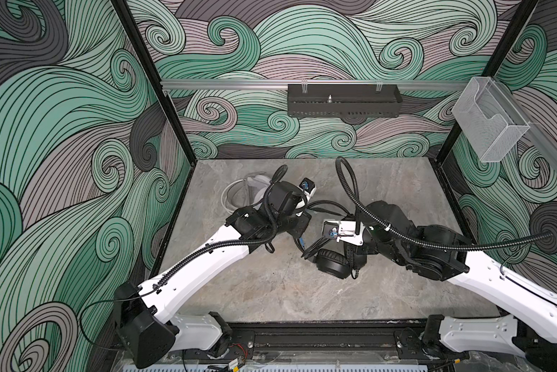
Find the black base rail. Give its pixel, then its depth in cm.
(250, 341), 74.8 cm
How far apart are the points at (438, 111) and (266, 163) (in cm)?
78.9
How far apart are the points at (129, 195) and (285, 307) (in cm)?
61.6
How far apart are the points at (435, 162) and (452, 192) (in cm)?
17.5
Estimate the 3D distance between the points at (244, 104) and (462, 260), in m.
0.936
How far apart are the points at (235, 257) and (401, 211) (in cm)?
31.7
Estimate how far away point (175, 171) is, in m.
1.136
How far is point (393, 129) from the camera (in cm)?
117.1
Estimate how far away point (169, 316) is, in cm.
41.9
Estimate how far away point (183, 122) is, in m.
1.132
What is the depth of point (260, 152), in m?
1.241
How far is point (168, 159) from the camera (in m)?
1.081
